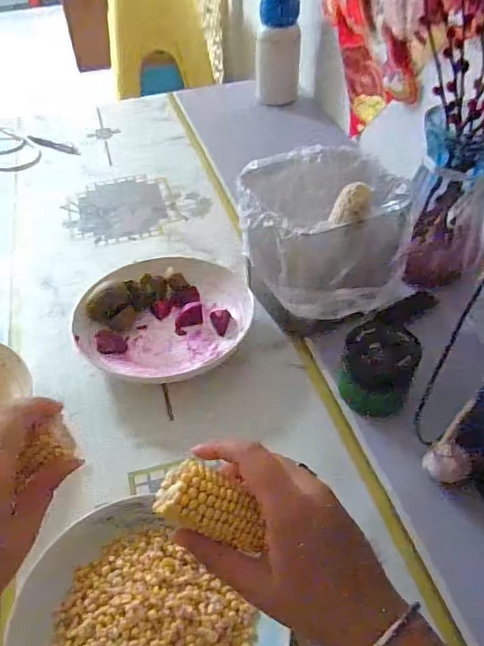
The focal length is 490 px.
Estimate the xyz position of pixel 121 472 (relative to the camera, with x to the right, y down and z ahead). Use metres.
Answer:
(-0.115, 0.145, 0.450)

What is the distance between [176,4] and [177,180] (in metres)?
0.805

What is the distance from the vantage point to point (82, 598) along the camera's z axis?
1.126 ft

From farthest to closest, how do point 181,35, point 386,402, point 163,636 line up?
point 181,35 → point 386,402 → point 163,636

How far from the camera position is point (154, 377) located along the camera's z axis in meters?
0.537

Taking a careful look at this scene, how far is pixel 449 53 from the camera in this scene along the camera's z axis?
0.576 meters

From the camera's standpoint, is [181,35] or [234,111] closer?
[234,111]

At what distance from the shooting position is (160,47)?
1.497 meters

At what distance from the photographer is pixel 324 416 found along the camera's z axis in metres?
0.500

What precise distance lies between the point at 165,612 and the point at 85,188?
28.61 inches

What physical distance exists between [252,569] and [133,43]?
152.6 cm

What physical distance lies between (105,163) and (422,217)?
585 mm

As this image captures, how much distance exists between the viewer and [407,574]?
1.250 ft

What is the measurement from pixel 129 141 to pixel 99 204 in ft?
0.739

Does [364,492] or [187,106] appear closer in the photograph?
[364,492]

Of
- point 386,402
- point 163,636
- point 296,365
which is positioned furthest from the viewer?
point 296,365

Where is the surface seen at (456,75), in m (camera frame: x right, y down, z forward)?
(0.224, -0.250, 0.580)

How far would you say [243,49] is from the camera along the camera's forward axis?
59.36 inches

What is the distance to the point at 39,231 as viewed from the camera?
2.561 ft

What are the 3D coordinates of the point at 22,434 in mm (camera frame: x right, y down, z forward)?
(-137, 71, 295)

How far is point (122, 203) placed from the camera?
0.835m

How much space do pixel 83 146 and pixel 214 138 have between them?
260 millimetres

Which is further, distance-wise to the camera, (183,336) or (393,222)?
(183,336)
